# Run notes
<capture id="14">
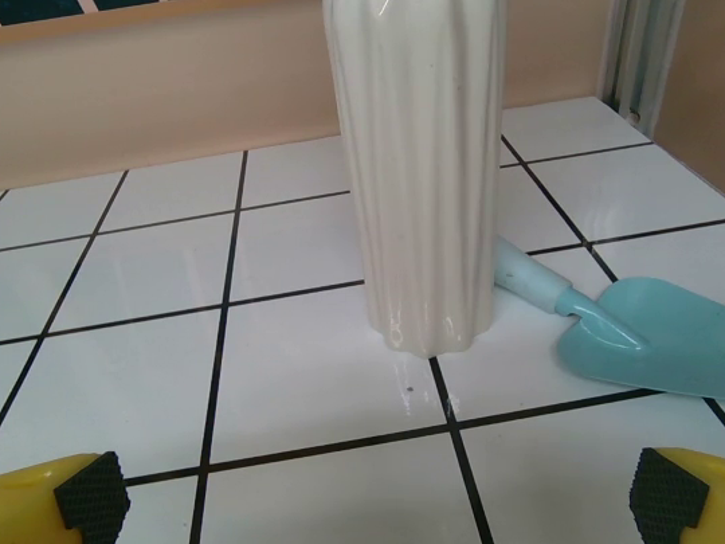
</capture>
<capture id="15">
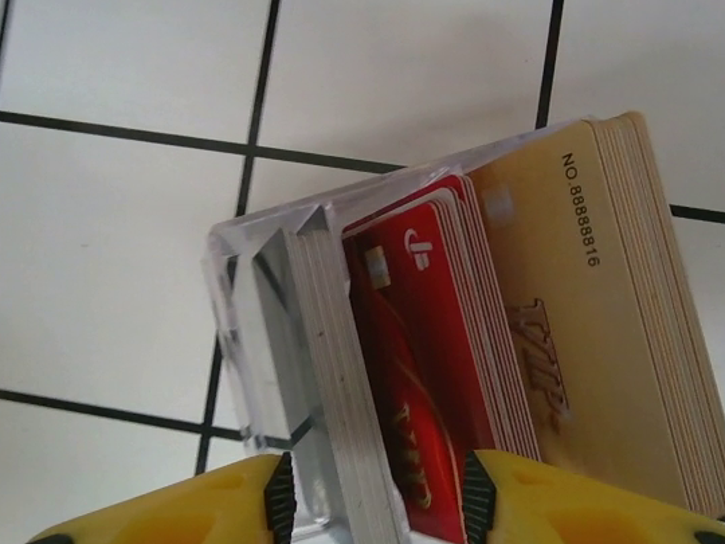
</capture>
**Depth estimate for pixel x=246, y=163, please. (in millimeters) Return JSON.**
{"answer_mm": 189}

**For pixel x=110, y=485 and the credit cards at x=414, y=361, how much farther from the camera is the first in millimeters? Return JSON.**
{"answer_mm": 49}

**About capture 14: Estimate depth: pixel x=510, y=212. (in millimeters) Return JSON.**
{"answer_mm": 323}

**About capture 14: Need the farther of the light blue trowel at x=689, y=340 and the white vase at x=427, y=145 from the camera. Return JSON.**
{"answer": "light blue trowel"}

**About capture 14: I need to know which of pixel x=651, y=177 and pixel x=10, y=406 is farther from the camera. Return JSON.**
{"answer": "pixel x=651, y=177"}

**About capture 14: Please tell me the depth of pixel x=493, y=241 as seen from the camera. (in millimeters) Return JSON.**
{"answer_mm": 218}

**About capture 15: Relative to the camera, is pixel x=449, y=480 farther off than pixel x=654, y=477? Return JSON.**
{"answer": true}

